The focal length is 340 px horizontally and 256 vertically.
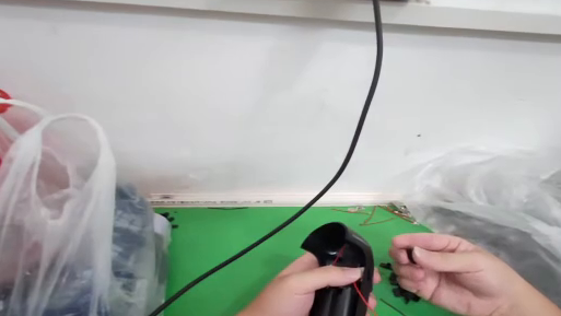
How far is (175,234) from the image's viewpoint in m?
0.486

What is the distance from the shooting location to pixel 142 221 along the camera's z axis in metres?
0.411

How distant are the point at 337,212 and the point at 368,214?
0.158 ft

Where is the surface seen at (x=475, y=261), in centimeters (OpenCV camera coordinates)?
(16.5, 11.7, 25.5)

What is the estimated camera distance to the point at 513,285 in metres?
0.252

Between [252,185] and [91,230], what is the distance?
286 millimetres

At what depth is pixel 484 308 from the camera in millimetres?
254

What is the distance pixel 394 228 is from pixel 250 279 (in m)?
0.214

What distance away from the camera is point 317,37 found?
1.296ft

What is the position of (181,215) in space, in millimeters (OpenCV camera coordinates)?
(-137, 113, 531)

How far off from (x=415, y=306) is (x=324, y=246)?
143 mm

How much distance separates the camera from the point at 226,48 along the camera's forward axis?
415mm

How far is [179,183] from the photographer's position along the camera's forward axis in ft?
1.820

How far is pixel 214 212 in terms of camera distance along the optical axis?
1.761ft

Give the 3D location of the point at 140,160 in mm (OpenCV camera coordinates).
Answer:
(-184, 10, 530)

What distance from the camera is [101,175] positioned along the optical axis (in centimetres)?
26.1

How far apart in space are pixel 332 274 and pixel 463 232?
10.45 inches
